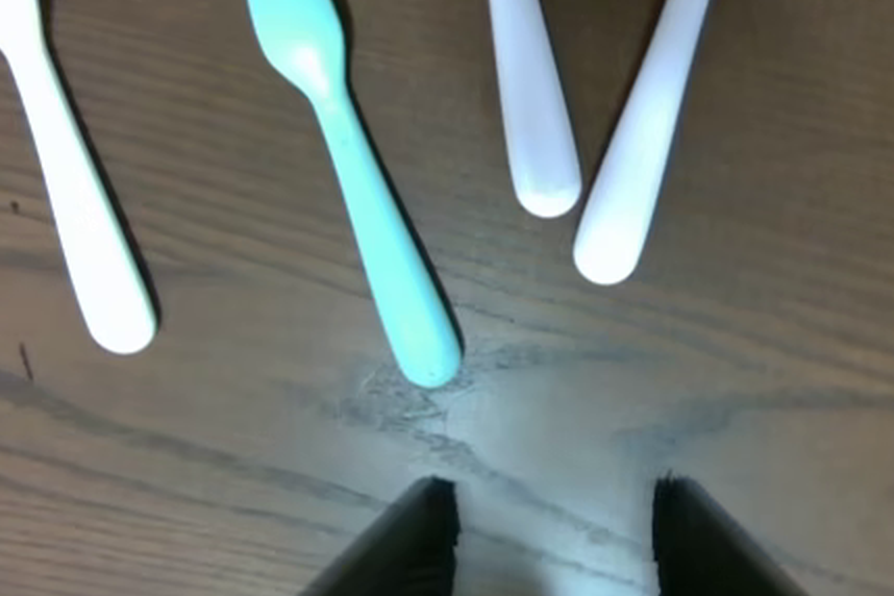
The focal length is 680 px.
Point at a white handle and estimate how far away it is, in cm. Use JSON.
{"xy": [538, 136], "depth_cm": 21.5}
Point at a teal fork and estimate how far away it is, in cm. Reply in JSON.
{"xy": [294, 15], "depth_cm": 20.7}
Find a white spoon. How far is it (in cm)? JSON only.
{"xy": [609, 232], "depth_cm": 22.4}
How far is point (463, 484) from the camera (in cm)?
24.6
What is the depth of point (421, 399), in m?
0.24
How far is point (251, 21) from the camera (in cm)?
21.8
